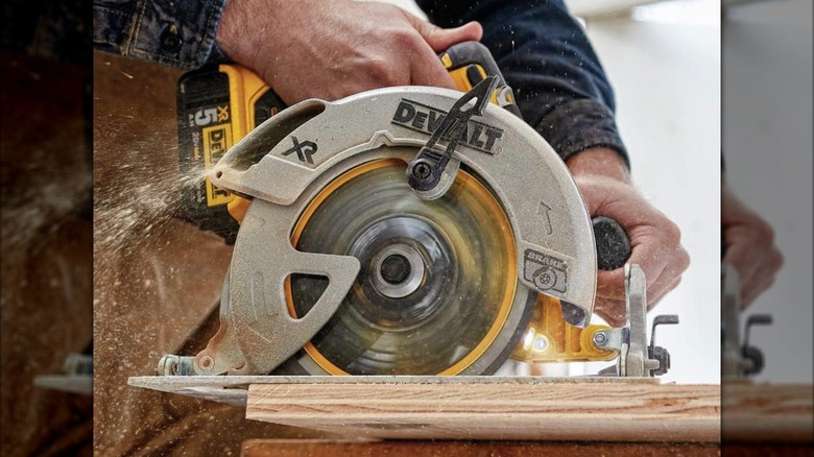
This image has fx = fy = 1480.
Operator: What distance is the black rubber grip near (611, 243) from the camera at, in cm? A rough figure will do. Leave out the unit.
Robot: 87
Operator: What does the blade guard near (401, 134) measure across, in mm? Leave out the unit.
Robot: 220
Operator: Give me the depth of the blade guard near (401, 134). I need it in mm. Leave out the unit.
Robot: 861
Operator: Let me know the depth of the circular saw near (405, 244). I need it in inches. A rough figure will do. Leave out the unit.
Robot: 34
